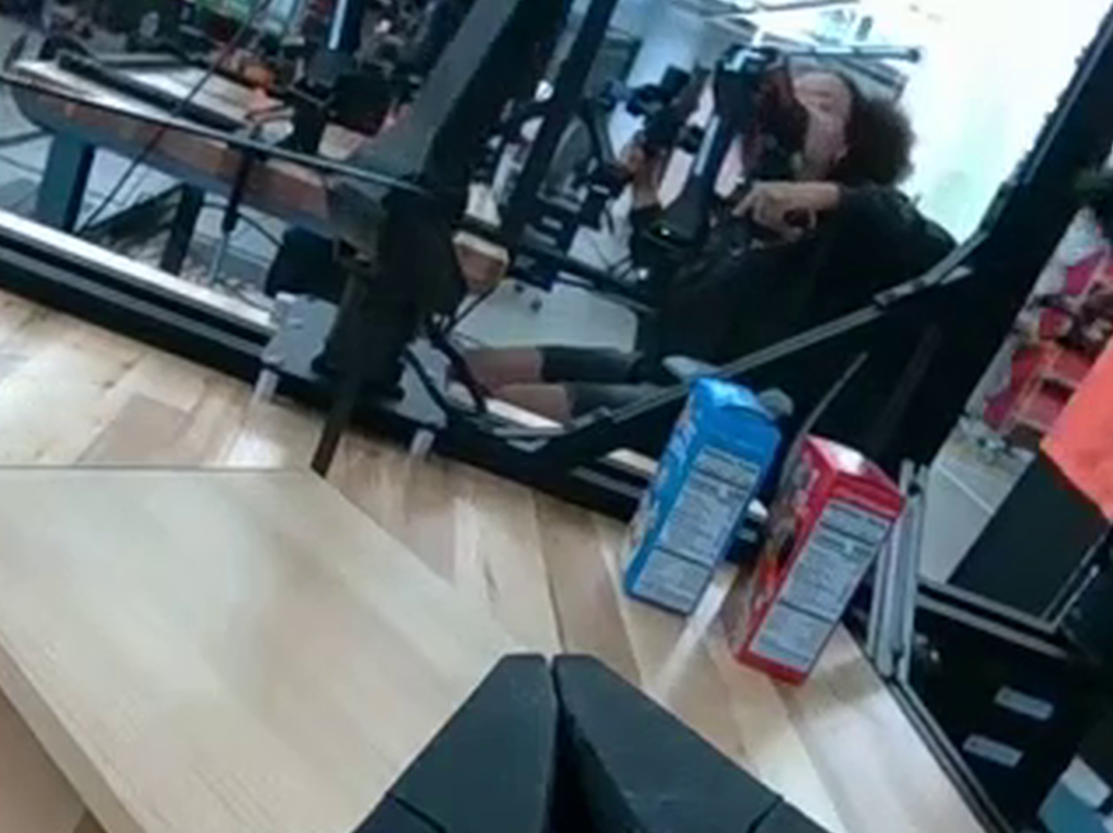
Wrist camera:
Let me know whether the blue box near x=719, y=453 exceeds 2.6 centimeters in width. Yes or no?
yes

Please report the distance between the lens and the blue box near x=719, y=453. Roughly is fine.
Somewhere near 64 centimeters.

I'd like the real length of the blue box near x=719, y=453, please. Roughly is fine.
I'd say 14 centimeters.

